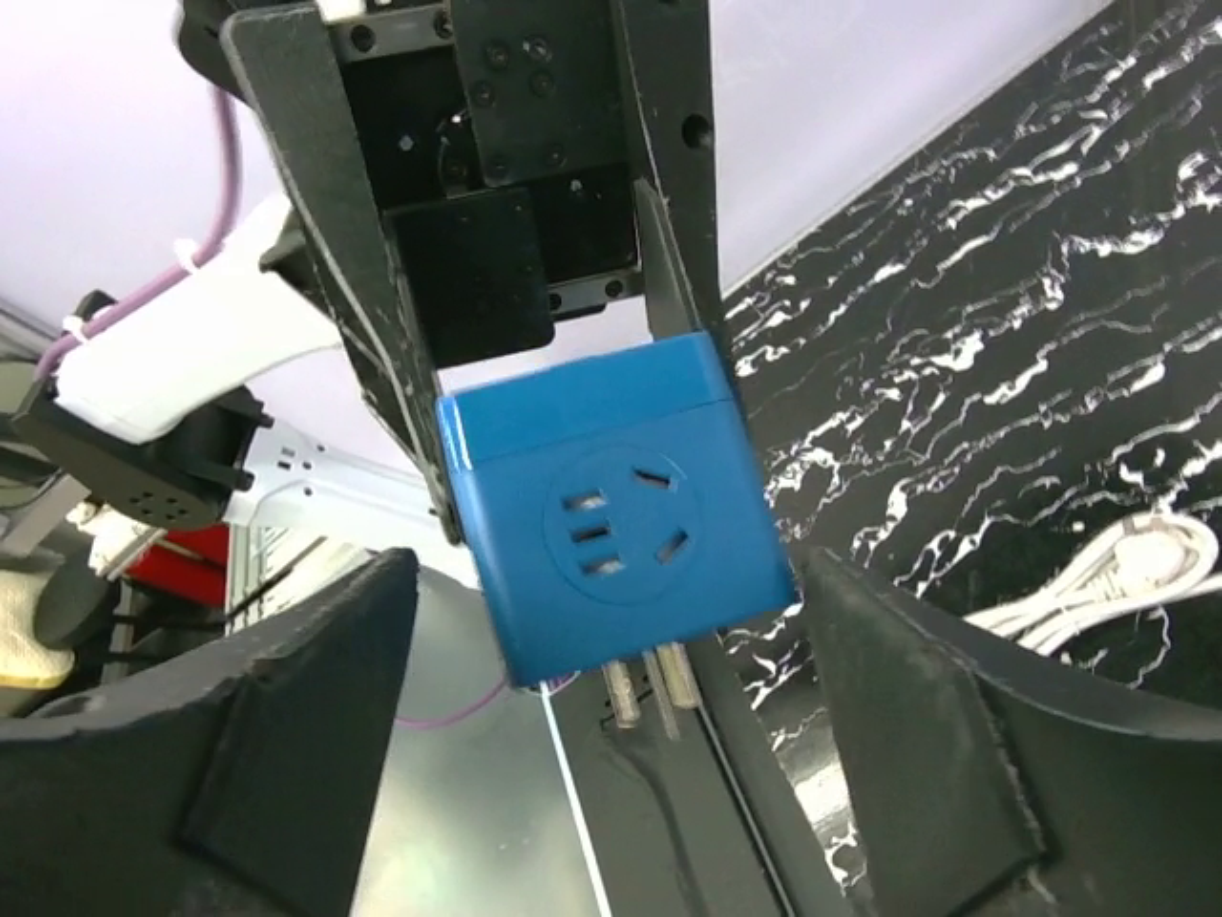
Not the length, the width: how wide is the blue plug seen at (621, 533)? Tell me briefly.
5.7 cm, roughly.
